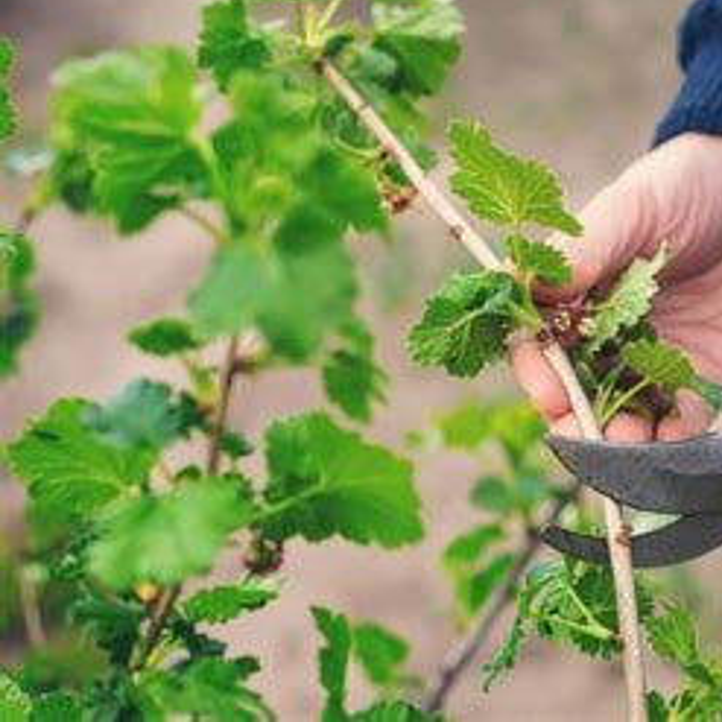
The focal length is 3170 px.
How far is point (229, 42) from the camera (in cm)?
80.9
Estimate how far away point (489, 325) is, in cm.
78.5
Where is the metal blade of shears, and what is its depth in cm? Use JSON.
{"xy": [688, 472], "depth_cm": 81.3}
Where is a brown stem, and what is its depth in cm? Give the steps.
Position in the image: (492, 609)
Opposite edges: (428, 708), (571, 489)
Span in the image = sqrt((571 - 428)**2 + (708 - 489)**2) = 262 px
Physical span ~ 8.5 cm
Distance = focal length * physical span / span in the image = 3170 * 8.5 / 262 = 102.8 cm
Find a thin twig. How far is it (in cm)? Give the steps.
Position in the image: (211, 472)
Opposite edges: (138, 670), (238, 334)
Span in the image = sqrt((238 - 138)**2 + (670 - 334)**2) = 351 px
Physical span ~ 8.7 cm
Distance = focal length * physical span / span in the image = 3170 * 8.7 / 351 = 78.6 cm
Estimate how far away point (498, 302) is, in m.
0.78
